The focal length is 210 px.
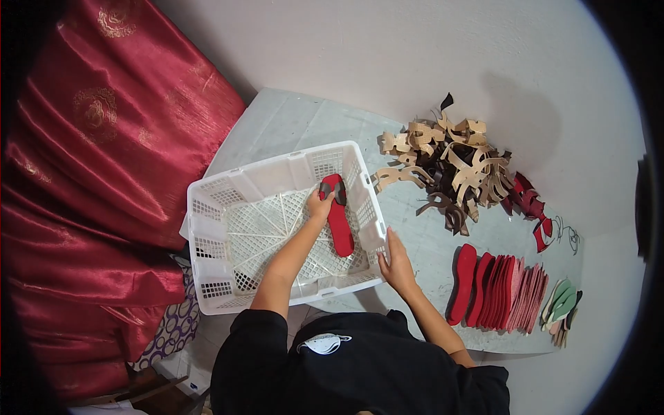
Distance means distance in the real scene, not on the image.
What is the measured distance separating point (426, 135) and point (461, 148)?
130 millimetres

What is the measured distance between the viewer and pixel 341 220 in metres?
0.59

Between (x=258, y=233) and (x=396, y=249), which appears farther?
(x=258, y=233)

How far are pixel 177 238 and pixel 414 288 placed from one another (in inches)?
31.18

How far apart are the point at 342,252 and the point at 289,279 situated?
22.5cm

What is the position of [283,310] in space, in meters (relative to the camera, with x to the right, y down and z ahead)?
(-0.069, 0.164, 0.311)

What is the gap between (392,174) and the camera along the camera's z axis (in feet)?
2.09

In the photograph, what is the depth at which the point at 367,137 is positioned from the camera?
696 millimetres

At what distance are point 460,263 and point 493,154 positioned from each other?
0.41 metres

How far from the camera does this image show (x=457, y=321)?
1.681 ft

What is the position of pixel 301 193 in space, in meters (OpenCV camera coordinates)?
(-0.075, -0.046, 0.655)

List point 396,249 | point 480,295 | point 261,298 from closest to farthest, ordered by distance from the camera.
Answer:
point 261,298 < point 396,249 < point 480,295

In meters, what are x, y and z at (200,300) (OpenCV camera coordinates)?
(-0.305, 0.223, 0.418)

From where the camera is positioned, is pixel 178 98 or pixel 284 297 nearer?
pixel 284 297

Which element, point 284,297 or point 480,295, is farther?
point 480,295

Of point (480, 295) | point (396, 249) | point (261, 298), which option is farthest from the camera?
point (480, 295)

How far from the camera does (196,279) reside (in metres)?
0.43

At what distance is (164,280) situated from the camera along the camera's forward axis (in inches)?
25.15

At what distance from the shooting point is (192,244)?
1.509 ft

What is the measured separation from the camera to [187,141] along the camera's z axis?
63.3 centimetres

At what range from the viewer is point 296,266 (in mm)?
420

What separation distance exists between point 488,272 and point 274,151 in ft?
2.71

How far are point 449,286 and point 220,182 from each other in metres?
0.74
